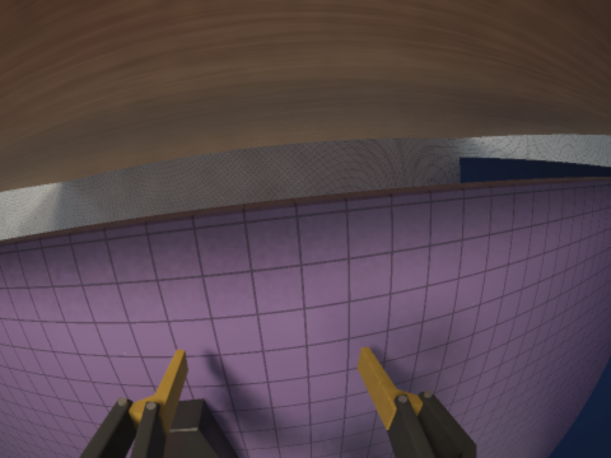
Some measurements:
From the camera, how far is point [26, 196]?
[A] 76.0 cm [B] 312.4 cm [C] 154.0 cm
A
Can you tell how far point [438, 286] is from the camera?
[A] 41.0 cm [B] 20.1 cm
B
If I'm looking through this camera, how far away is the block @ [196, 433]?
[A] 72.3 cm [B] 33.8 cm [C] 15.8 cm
C
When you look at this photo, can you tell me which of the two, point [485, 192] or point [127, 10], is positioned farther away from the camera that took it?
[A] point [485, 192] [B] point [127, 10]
A
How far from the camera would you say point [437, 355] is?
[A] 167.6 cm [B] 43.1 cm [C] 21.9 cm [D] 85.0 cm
C
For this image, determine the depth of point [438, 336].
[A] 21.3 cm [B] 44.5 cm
A
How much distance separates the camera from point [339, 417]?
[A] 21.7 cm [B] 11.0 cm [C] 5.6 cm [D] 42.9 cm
A
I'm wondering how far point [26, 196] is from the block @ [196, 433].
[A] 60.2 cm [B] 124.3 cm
B
